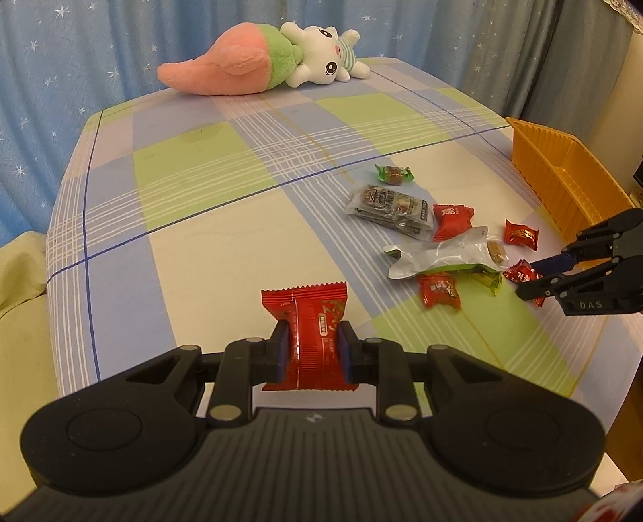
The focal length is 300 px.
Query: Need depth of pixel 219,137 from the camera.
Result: 37.5 centimetres.
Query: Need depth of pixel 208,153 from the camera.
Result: 35.2 centimetres.
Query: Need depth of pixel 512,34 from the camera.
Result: 80.7 centimetres.
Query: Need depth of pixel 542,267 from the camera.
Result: 23.5 centimetres.
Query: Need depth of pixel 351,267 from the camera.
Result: 25.8 centimetres.
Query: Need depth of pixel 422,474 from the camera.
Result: 4.1 centimetres.
